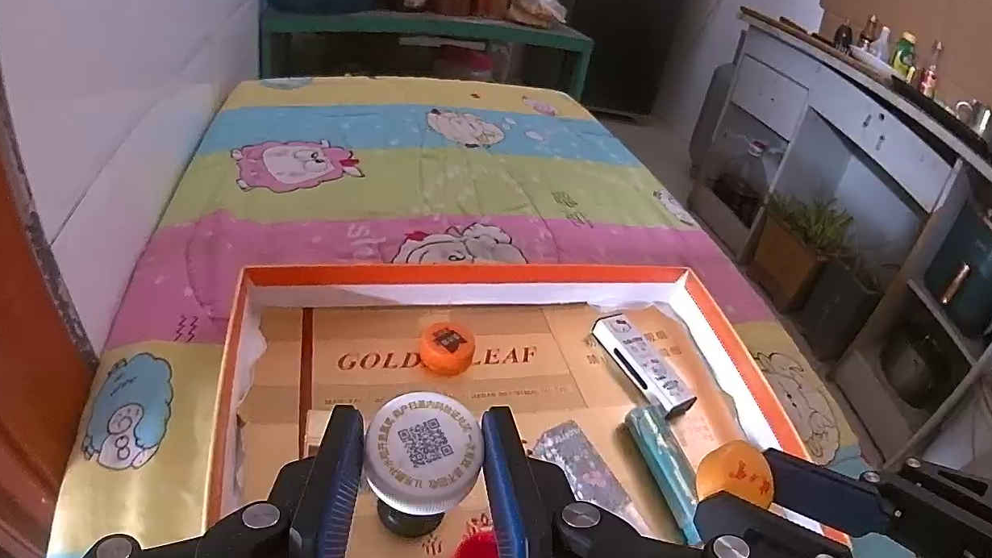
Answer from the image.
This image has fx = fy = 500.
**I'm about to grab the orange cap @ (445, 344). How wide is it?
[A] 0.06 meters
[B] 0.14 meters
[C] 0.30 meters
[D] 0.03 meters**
[D]

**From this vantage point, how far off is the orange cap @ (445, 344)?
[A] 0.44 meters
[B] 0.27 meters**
[B]

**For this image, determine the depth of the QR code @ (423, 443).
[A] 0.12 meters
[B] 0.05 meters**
[A]

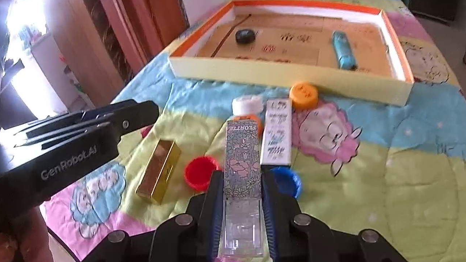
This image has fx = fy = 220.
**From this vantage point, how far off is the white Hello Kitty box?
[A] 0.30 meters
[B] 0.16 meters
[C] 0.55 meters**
[A]

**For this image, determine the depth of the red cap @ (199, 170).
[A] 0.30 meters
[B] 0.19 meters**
[B]

